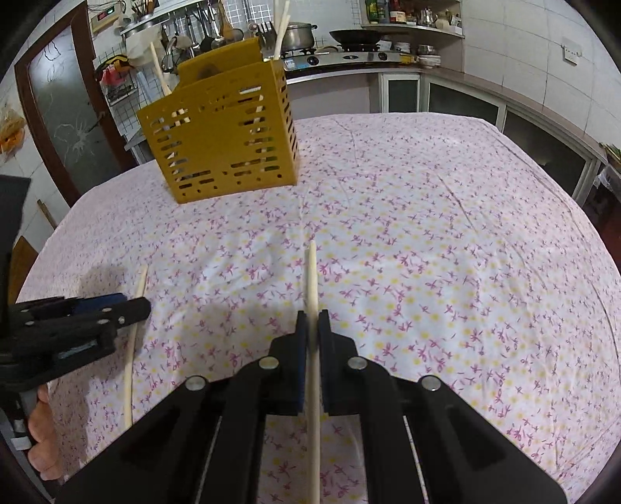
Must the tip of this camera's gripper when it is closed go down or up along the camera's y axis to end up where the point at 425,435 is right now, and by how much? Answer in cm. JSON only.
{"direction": "down", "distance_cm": 1.7}

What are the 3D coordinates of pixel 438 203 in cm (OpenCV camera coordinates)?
(11.4, -4.6, 18.8)

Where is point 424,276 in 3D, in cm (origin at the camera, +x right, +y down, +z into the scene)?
(7.5, 1.4, 14.5)

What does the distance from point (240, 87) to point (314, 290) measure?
0.585ft

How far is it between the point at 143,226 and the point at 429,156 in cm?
35.3

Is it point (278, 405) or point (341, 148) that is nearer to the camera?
point (278, 405)

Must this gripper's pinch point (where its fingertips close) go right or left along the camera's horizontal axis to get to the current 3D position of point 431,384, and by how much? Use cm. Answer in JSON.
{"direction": "right", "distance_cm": 3.9}

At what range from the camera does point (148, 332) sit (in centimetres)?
14.6

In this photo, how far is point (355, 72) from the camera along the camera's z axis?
2.800 ft

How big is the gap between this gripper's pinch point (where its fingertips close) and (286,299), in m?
0.028

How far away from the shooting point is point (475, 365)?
0.101 meters

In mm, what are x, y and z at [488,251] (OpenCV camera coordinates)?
(137, -2, 147)

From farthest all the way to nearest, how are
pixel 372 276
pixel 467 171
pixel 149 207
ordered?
pixel 149 207
pixel 467 171
pixel 372 276

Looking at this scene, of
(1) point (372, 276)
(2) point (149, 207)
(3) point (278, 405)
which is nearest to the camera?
(3) point (278, 405)

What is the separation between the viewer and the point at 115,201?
1.033 feet

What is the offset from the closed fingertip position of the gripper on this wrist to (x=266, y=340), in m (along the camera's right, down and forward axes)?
(-0.027, 0.014, 0.004)

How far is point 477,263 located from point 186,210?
28.3 centimetres

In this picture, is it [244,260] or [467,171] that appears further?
[467,171]

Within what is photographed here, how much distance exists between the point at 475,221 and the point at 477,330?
0.327ft

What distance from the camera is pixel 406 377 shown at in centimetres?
10.7

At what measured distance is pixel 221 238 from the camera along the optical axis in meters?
0.198

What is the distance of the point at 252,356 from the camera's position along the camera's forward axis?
0.128 m

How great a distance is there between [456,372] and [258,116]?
242mm

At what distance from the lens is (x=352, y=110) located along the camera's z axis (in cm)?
107.0

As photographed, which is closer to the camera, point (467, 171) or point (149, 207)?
point (467, 171)

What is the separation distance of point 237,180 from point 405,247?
178 millimetres

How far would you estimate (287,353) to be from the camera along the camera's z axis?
8.4cm
